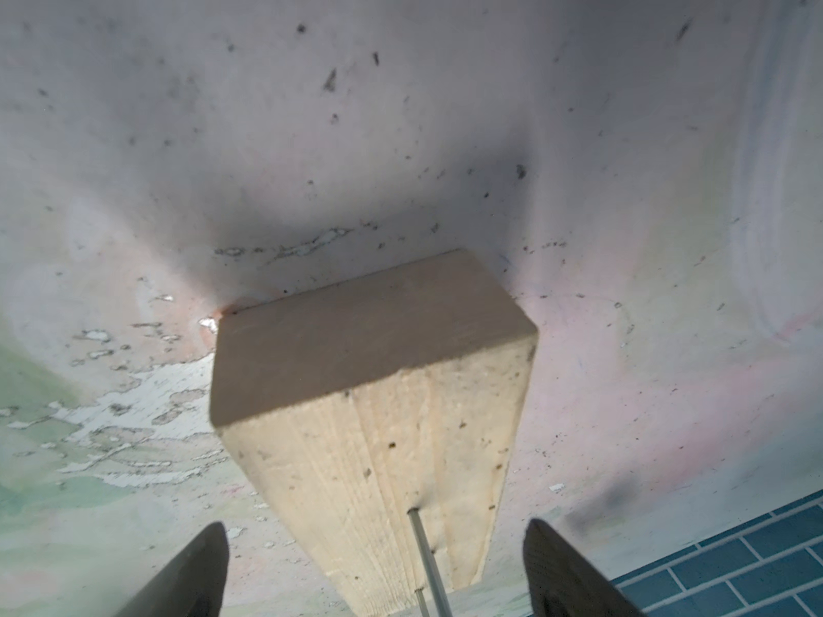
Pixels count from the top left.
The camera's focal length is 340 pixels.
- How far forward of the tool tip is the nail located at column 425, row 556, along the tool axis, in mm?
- 17 millimeters
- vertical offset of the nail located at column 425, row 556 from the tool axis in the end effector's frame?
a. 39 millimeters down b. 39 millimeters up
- a
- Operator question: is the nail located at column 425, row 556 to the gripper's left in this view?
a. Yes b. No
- b
